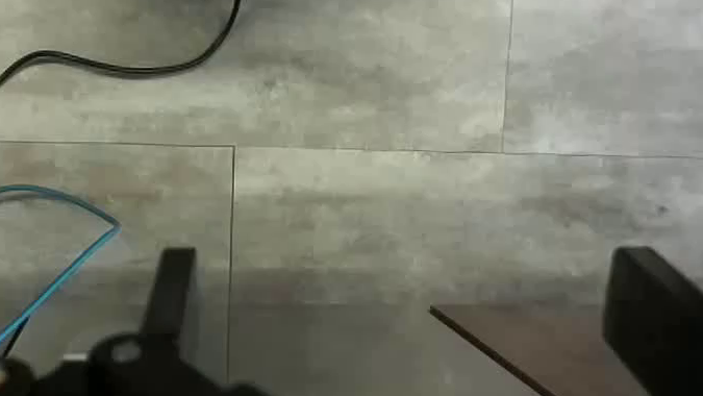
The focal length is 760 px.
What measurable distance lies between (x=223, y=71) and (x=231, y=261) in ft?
1.04

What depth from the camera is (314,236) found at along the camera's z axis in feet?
4.26

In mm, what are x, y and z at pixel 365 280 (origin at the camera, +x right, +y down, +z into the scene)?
(20, 142, 1329)

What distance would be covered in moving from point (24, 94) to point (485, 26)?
2.513 feet

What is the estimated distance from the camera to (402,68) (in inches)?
50.92

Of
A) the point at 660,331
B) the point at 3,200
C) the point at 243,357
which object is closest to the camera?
the point at 660,331

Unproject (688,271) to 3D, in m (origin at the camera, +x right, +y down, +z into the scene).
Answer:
(0.594, 0.130, 1.450)

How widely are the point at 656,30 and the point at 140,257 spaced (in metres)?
0.96

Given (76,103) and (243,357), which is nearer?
(243,357)

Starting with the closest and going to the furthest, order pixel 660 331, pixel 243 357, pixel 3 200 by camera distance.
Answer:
pixel 660 331 → pixel 243 357 → pixel 3 200

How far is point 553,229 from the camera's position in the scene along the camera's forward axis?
4.558ft

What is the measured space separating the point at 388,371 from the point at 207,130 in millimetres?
537

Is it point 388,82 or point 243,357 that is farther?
point 388,82

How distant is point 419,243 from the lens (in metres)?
1.34

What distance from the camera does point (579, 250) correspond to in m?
1.40

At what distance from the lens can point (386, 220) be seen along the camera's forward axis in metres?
1.32

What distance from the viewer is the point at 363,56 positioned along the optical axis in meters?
1.28

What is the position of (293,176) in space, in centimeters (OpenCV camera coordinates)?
(-10.0, -3.6, 127.7)

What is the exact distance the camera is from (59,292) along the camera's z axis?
120.9cm

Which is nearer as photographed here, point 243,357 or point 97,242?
point 243,357

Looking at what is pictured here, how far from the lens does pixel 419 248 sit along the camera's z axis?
1.34 metres

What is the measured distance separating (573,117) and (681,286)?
1.27 metres

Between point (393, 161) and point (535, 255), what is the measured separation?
1.011 ft
